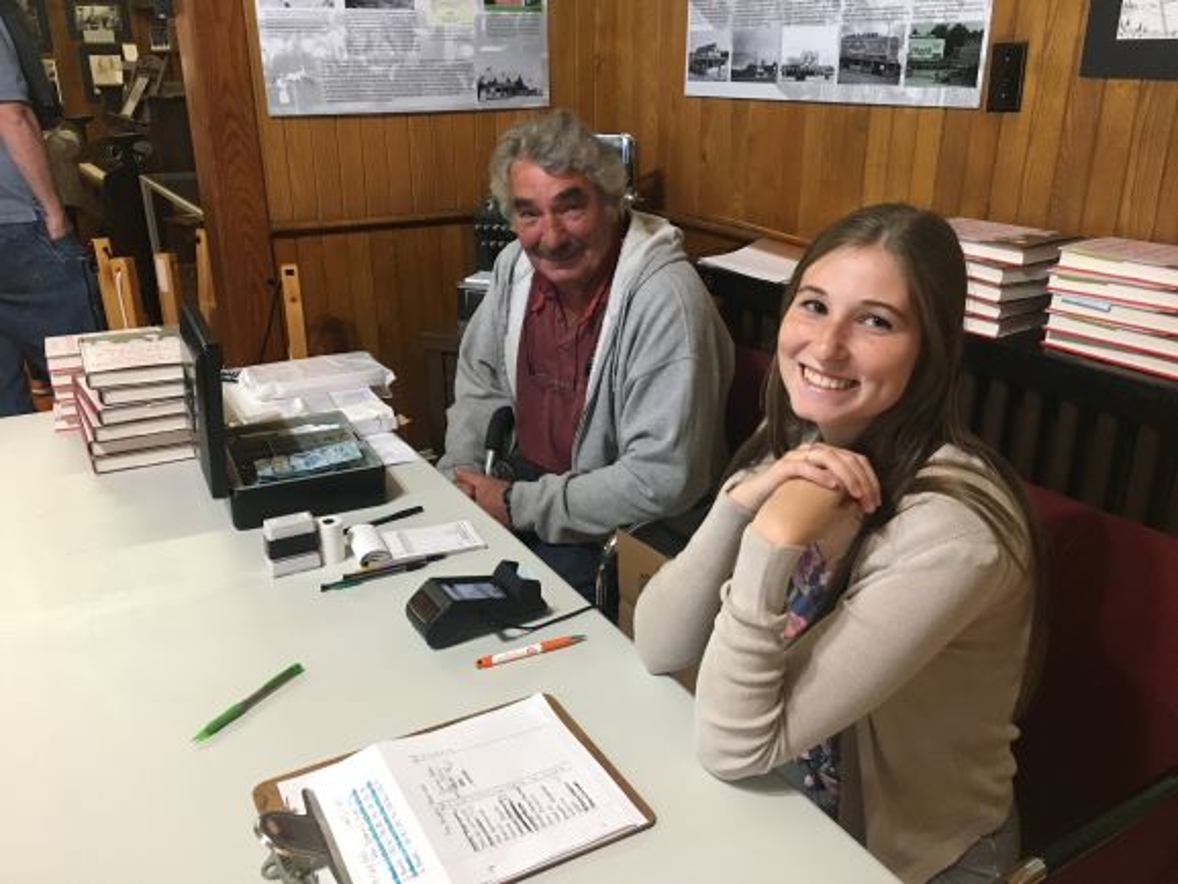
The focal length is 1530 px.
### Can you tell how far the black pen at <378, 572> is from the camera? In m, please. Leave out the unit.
1.75

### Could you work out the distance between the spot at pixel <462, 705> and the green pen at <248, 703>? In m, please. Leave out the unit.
0.21

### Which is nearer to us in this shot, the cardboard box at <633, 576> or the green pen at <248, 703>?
green pen

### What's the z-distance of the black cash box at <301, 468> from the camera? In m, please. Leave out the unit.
1.90

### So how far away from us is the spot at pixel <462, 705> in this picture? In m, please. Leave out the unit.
1.52

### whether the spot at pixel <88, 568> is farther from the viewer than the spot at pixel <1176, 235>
no

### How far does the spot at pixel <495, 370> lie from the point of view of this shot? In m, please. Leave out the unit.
2.44

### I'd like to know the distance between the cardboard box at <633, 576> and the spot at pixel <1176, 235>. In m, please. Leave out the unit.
0.85

